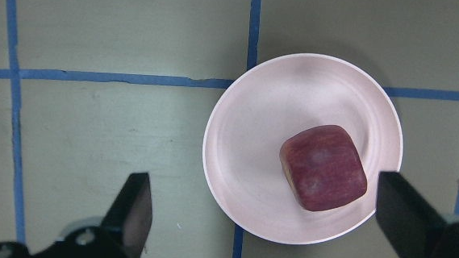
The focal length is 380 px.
[INFO] end effector lateral offset to the plate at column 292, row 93: Right by 1.6 inches.
[INFO] camera-to-plate distance: 15.0 inches.
